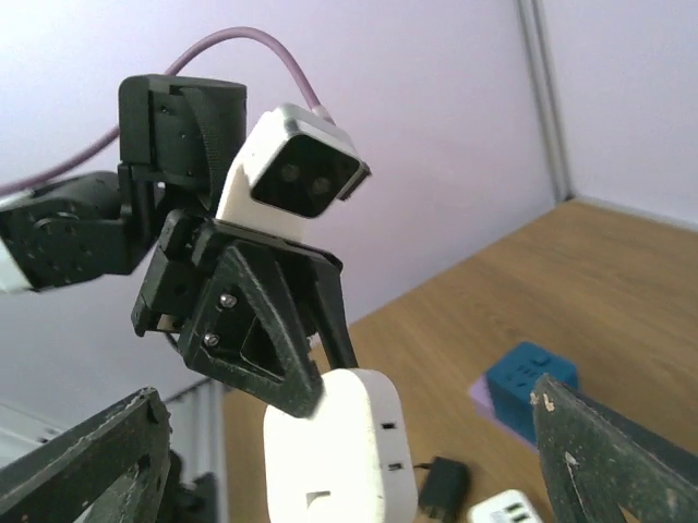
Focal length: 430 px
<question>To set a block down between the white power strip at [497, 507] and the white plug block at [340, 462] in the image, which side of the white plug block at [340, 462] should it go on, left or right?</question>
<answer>right</answer>
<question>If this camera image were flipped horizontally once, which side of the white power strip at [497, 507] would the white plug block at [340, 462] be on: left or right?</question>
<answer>right</answer>
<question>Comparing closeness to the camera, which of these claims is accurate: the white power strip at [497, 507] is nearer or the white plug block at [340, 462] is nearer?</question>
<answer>the white plug block is nearer</answer>
